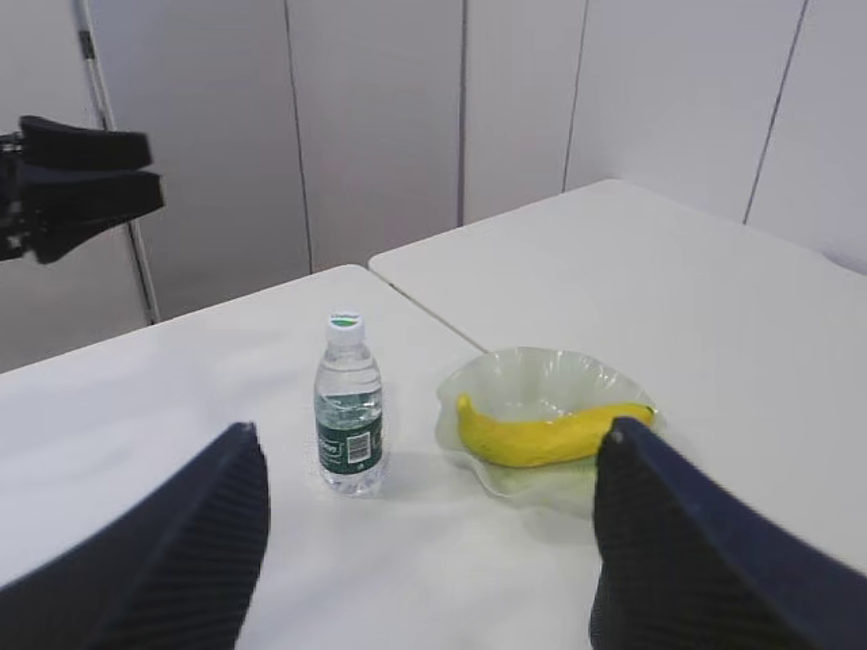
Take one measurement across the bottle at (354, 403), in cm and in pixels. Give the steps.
Physical span ≈ 5.7 cm
Edges: (314, 405), (380, 402)
Span in pixels = sqrt((380 - 314)^2 + (405 - 402)^2) = 66 px
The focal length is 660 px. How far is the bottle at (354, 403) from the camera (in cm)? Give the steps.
Distance = focal length * physical span / span in pixels = 660 * 5.7 / 66 = 57.0 cm
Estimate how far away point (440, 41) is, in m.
1.570
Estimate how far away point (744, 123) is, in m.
1.112
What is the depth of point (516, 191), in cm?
162.9
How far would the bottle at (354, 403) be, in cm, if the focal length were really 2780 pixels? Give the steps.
Distance = focal length * physical span / span in pixels = 2780 * 5.7 / 66 = 240.1 cm
